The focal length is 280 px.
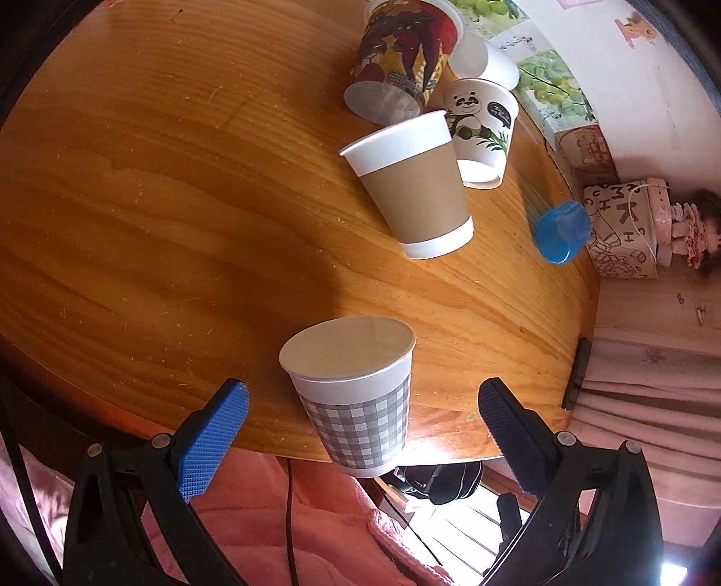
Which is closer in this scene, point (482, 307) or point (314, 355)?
point (314, 355)

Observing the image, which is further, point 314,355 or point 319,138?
point 319,138

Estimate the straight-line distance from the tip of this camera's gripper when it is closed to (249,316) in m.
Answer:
0.075

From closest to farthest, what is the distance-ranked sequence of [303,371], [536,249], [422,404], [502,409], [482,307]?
[502,409] < [303,371] < [422,404] < [482,307] < [536,249]

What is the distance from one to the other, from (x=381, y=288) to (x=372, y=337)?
59 millimetres

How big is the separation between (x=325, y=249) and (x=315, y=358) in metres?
0.074

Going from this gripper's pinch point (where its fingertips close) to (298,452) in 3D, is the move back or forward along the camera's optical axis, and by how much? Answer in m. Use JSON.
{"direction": "forward", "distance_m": 0.043}

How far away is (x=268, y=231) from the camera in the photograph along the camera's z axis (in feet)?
0.513

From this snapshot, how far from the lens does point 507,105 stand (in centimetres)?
16.4

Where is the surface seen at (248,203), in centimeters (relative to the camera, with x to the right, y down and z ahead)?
(-6.8, -5.8, 14.9)

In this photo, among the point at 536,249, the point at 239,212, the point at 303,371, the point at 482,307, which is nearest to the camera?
the point at 303,371

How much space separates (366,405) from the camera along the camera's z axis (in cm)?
12.0

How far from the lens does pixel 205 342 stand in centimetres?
14.3

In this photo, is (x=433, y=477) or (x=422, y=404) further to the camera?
(x=433, y=477)

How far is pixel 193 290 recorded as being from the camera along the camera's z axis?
13.8 centimetres

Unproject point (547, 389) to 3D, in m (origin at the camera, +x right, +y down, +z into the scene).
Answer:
(0.297, 0.140, 0.353)

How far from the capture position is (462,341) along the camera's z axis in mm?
238

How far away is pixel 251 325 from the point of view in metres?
0.155

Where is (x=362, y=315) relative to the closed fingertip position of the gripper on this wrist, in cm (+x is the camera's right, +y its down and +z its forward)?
(0.1, -2.5, 5.7)

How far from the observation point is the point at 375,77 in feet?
0.420

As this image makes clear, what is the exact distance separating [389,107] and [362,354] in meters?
0.158

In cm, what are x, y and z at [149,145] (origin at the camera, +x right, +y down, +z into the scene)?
(-13.2, -9.6, 11.3)

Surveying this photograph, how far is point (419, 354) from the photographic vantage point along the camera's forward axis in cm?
21.6

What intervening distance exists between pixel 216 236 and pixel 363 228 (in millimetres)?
97

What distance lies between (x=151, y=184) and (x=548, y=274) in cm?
43.5

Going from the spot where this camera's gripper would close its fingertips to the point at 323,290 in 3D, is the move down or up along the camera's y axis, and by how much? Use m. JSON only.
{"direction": "up", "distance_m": 0.042}

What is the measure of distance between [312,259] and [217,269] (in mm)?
59
